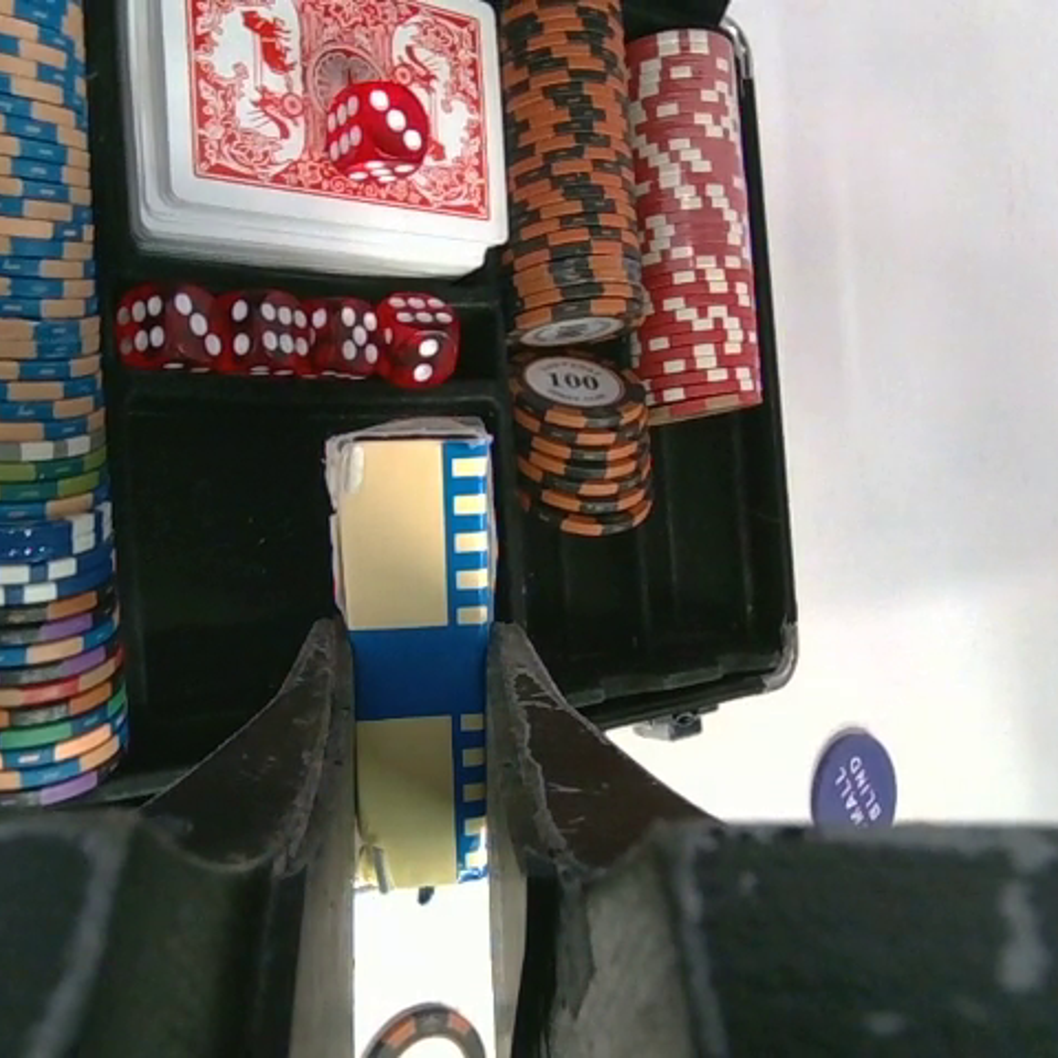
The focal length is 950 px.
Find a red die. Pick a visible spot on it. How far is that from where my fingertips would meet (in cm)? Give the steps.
Where the fingertips would meet: at (429, 645), depth ≈ 14.9 cm
Red die: at (378, 126), depth ≈ 20.6 cm
Ahead = object depth − fingertip depth = 20.6 − 14.9 = 5.7 cm
Right of the fingertips ≈ -1.2 cm
Down from the fingertips ≈ -10.6 cm
Straight-line distance = √(ahead² + right² + down²) = √(5.7² + (-1.2)² + (-10.6)²) = 12.1 cm
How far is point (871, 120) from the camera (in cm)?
38.7
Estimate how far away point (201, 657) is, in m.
0.221
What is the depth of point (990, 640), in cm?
41.6
